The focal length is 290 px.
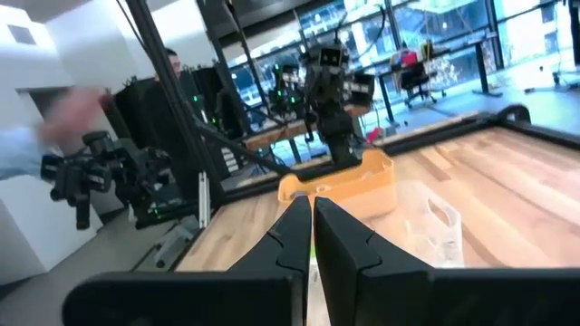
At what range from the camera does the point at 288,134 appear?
1799mm

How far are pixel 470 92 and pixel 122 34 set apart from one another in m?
4.710

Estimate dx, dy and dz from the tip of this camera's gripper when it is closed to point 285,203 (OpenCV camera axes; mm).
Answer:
(-17, 49, 392)

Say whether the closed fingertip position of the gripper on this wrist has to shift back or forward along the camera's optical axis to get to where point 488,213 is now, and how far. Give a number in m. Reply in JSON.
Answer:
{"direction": "forward", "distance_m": 0.299}

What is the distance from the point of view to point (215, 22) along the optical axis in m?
2.486

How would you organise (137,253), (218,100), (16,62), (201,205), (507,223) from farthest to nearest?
(16,62), (137,253), (218,100), (201,205), (507,223)

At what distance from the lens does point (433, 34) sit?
154.33 inches

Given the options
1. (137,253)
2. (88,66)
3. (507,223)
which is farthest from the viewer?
(88,66)

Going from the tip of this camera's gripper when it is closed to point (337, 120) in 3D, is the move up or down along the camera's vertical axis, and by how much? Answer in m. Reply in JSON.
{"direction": "up", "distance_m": 0.123}

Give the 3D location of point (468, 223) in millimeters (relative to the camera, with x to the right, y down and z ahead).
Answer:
(245, 82, 401)

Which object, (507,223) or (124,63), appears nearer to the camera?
(507,223)

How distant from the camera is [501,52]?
387.8cm

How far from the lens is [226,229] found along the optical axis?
0.668 m

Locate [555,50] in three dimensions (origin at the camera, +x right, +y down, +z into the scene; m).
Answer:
(3.394, -1.451, 3.732)

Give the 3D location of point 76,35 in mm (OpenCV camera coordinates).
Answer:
(-2811, -1689, 3846)

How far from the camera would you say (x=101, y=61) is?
3925 mm

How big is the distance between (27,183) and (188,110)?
3.838 metres

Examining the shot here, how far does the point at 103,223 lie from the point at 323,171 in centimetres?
467.3

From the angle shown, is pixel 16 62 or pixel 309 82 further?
pixel 16 62

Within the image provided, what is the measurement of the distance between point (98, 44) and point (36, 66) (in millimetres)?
750

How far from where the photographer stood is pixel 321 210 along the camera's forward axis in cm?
9.2

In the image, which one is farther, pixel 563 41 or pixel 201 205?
pixel 563 41

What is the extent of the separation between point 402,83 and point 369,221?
3957 millimetres

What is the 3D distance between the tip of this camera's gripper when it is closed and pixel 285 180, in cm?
50.0

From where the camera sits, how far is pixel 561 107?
2.704m

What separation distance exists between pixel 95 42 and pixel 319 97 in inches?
175.81

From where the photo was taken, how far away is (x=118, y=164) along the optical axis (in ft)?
2.564
